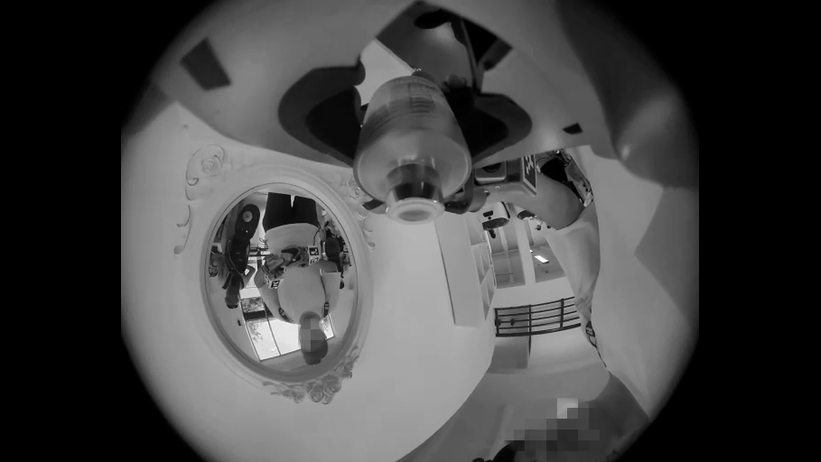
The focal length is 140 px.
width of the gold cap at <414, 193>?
26 millimeters
